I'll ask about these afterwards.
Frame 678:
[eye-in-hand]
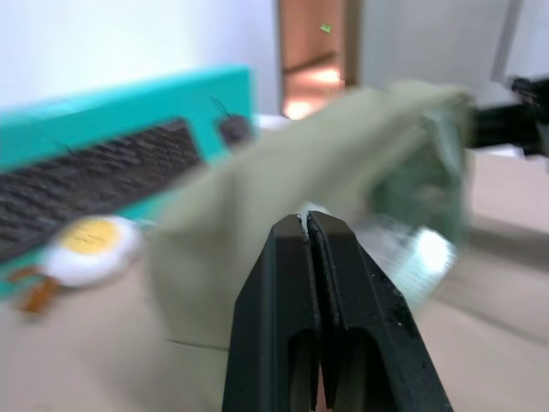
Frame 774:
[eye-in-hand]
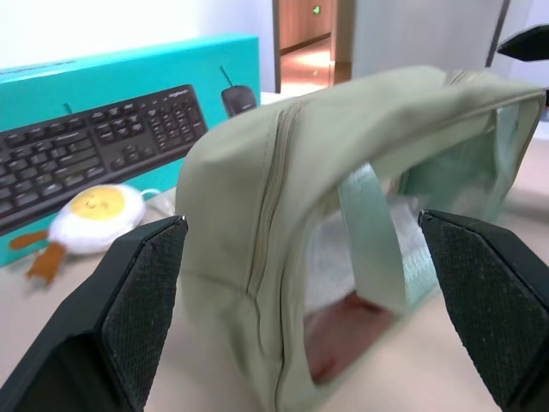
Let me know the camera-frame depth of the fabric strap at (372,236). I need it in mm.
122
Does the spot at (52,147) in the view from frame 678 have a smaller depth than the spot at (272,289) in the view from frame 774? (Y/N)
N.
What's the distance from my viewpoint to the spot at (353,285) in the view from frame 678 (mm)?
65
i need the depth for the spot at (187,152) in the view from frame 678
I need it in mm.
415
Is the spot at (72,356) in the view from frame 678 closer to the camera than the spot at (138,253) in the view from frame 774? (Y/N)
N.
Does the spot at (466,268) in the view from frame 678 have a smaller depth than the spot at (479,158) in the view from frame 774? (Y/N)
N.
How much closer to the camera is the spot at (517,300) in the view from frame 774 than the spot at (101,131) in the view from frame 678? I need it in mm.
274
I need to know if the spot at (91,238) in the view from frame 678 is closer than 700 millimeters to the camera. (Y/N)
Y.
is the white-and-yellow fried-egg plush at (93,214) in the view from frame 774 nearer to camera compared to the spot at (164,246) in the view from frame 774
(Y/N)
N.
